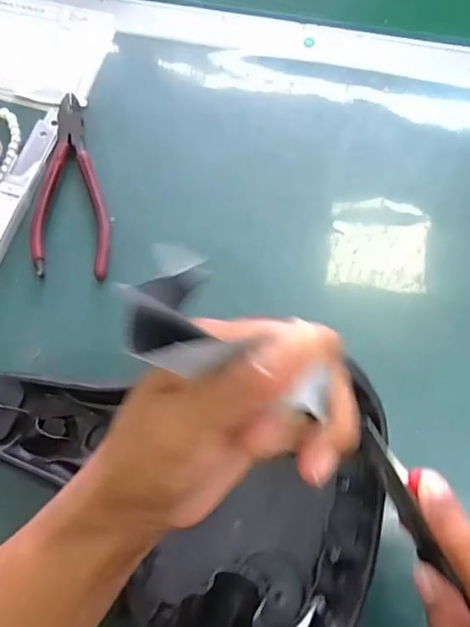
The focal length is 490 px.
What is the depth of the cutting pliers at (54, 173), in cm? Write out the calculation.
Edge pixels: (57, 111), (44, 275)
Real size across the view ≈ 12.5 cm
Size in pixels = √((57 - 44)² + (275 - 111)²) = 165 px
Distance from the camera = focal length × real size / size in pixels = 490 × 12.5 / 165 = 37.1 cm
